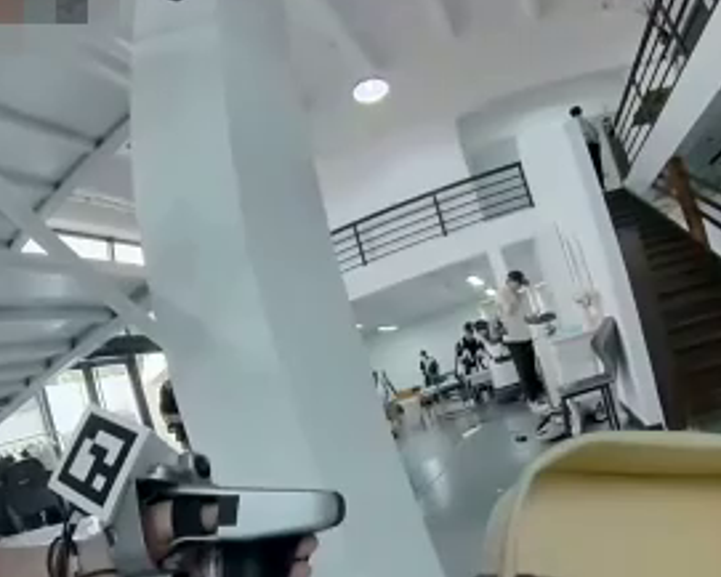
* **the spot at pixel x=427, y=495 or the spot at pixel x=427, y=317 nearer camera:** the spot at pixel x=427, y=495
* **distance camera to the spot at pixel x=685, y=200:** 3.6 meters
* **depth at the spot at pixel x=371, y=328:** 7.1 meters
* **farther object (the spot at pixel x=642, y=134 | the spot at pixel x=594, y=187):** the spot at pixel x=642, y=134
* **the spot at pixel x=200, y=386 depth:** 0.6 meters
